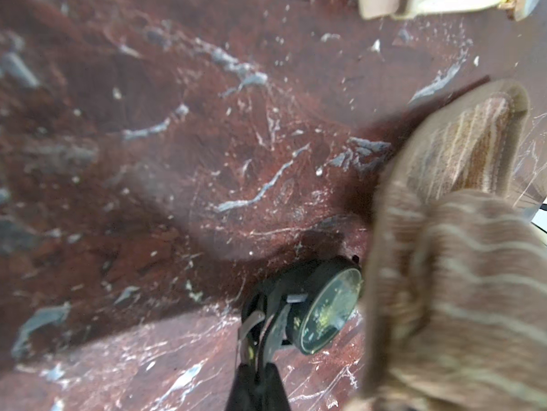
**Question:** In this picture, how far from the camera is the spot at pixel x=240, y=380 (inches)?
**Answer:** 3.3in

**Question:** Checking: how far is the dark watch seen at x=296, y=309 from the brown striped cloth seen at x=482, y=309 (inches)?
**Answer:** 2.2in

**Question:** In this picture, how far from the camera is the spot at pixel x=450, y=106 (inches)?
**Answer:** 5.6in

**Question:** Find the distance between the spot at pixel x=450, y=106 and the spot at pixel x=427, y=95. (in inches)
**Answer:** 0.7in

**Question:** delta depth the dark watch seen at x=296, y=309 vs the brown striped cloth seen at x=482, y=309 (inches)?
**Answer:** 1.1in

**Question:** Which has the lower depth value, the spot at pixel x=427, y=95 or the spot at pixel x=159, y=172?
**Answer:** the spot at pixel x=159, y=172

